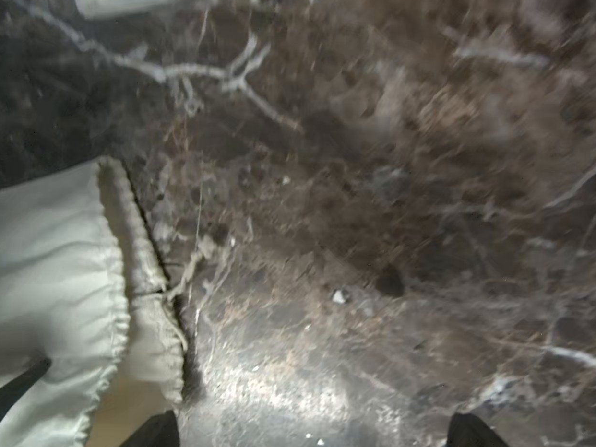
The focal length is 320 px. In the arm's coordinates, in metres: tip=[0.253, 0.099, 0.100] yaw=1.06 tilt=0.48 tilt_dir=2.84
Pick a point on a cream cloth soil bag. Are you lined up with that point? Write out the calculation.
Cream cloth soil bag: at (52, 236)
Where the gripper would land: (327, 340)
Error right in the image ≈ -0.157 m
Error up in the image ≈ 0.054 m
Image right, in the arm's axes = (cos(yaw), sin(yaw)) = (cos(1.06), sin(1.06)) = (0.489, 0.872)
Image up, in the arm's axes = (-sin(yaw), cos(yaw)) = (-0.872, 0.489)
Move = error right × image right + error up × image up = -0.157 × (0.489, 0.872) + 0.054 × (-0.872, 0.489) = (-0.124, -0.110) m
Target = tip + move = (0.253, 0.099) + (-0.124, -0.110) = (0.129, -0.011) m
Length of the move = √((-0.124)² + (-0.110)²) = 0.166 m
Lined up (within 0.02 m)? 0.166 ≥ 0.02, so no
